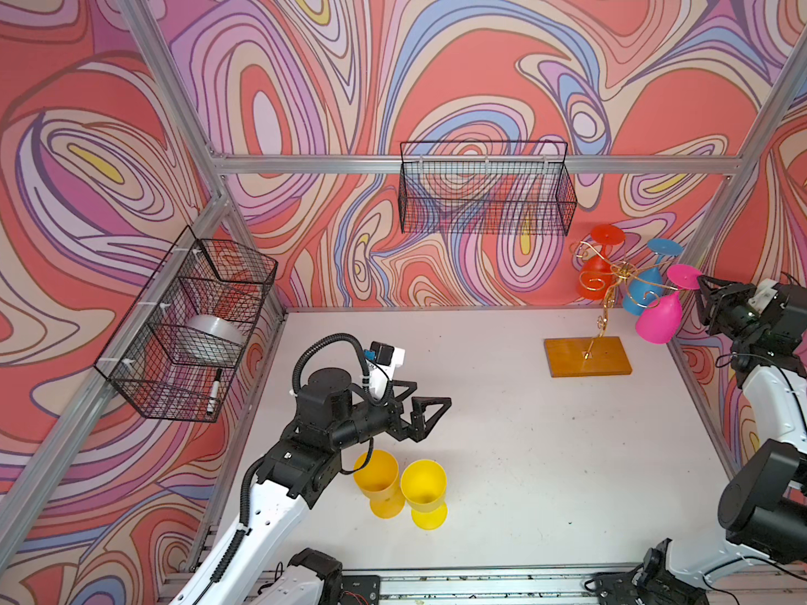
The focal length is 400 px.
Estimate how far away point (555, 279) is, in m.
1.202
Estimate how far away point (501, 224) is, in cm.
108.5
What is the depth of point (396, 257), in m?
1.141
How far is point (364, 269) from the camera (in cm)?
117.0
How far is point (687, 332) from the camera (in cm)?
118.0
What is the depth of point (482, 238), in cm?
111.2
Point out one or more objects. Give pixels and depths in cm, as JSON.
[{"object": "blue wine glass", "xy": [642, 285], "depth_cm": 95.5}, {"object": "orange wooden rack base", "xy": [591, 356], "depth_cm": 110.6}, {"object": "red wine glass", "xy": [597, 274], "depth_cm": 96.5}]
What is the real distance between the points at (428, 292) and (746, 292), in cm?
79.8
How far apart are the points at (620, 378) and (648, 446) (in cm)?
19.7
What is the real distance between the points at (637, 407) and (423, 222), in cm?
73.3
